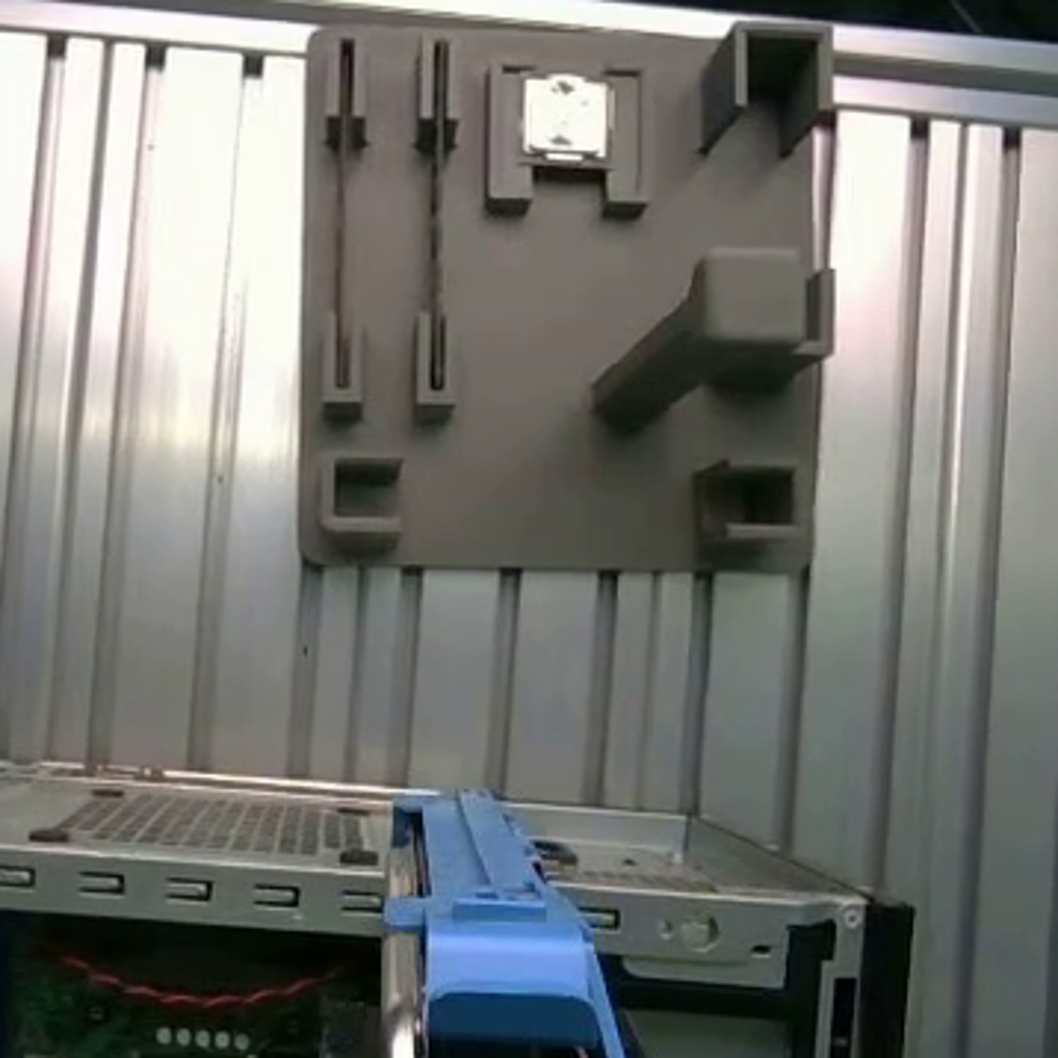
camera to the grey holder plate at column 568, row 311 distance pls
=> About 18.2 inches.
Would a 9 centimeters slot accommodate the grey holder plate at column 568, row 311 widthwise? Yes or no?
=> no
